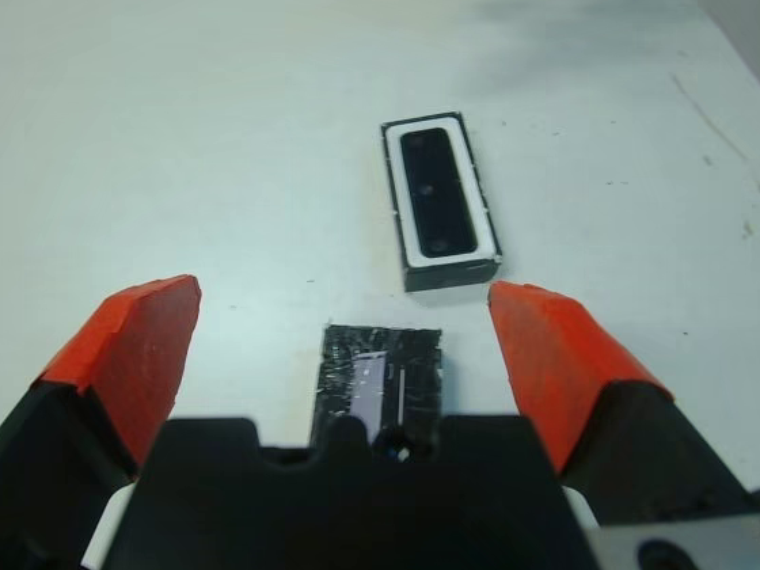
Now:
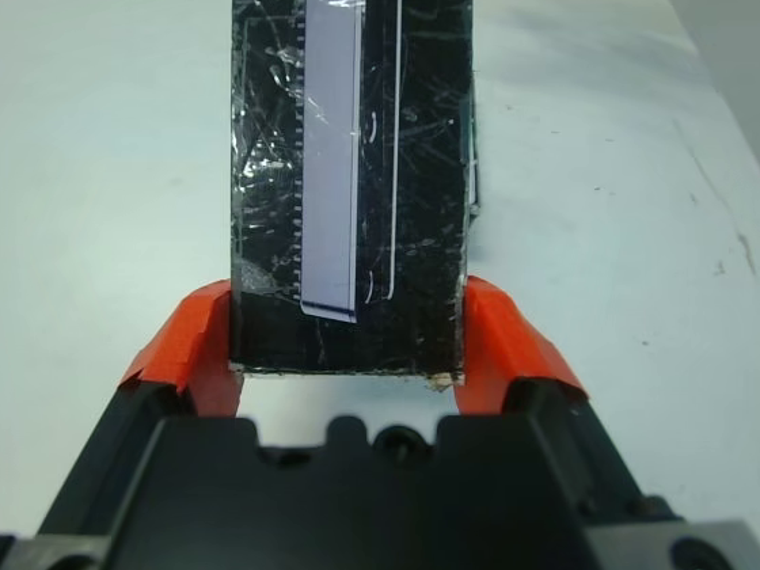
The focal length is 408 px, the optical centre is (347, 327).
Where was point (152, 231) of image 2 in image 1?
[237, 351]
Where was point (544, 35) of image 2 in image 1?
[520, 25]
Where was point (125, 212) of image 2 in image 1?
[211, 341]
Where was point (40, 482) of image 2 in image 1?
out of view
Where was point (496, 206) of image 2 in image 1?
[514, 228]
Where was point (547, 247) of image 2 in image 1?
[572, 259]
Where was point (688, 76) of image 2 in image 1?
[677, 17]
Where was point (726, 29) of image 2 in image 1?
out of view
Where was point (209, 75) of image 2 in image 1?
[235, 190]
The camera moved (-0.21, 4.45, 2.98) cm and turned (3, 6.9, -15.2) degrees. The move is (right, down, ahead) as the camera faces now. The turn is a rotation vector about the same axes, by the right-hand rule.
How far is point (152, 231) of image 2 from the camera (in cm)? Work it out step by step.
Same point in image 1: (237, 351)
Lens distortion: small
Without the rotation = (237, 351) rotated by (-3, -6.9, 15.2) degrees = (177, 336)
Parallax in y = 336 - 231 = 105 px
Pixels from centre = 336 - 327 = 9 px
Depth = (focal length * move down - pixels from centre * move ahead) / parallax = (408 * 4.45 - 9 * 2.98) / 105 = (1815.6 - 26.82) / 105 = 1788.78 / 105 = 17.0 cm
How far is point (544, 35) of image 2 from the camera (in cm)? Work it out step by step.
Same point in image 1: (520, 25)
Lens distortion: small
Without the rotation = (520, 25) rotated by (-3, -6.9, 15.2) degrees = (524, 115)
Parallax in y = 115 - 35 = 80 px
Pixels from centre = 115 - 327 = -212 px
Depth = (focal length * move down - pixels from centre * move ahead) / parallax = (408 * 4.45 - (-212) * 2.98) / 80 = (1815.6 - (-631.76)) / 80 = 2447.36 / 80 = 30.6 cm
